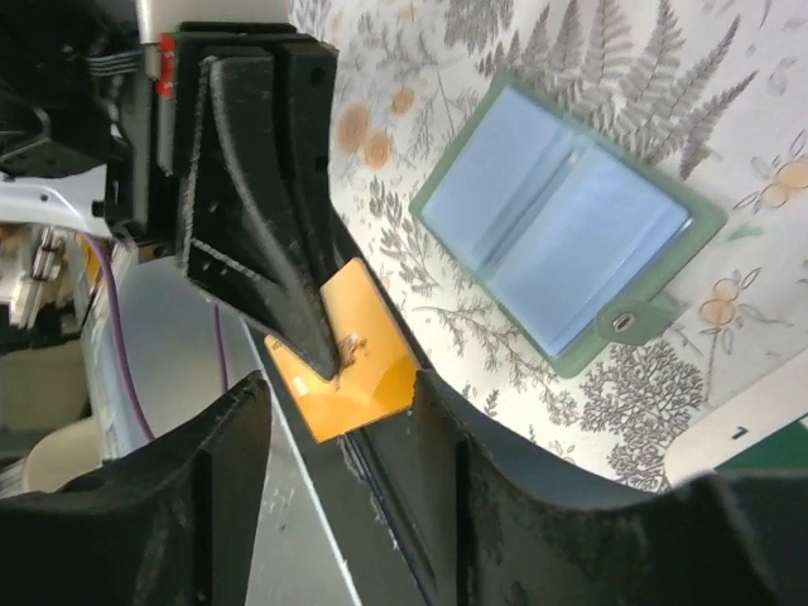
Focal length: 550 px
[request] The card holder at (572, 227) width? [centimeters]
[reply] That'd be about 10.0 centimeters.
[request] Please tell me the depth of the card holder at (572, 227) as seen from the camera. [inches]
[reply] 10.8 inches from the camera.
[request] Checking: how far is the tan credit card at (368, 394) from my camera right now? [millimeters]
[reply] Looks like 201 millimeters.
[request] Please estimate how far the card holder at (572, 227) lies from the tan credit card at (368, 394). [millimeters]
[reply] Roughly 149 millimeters.
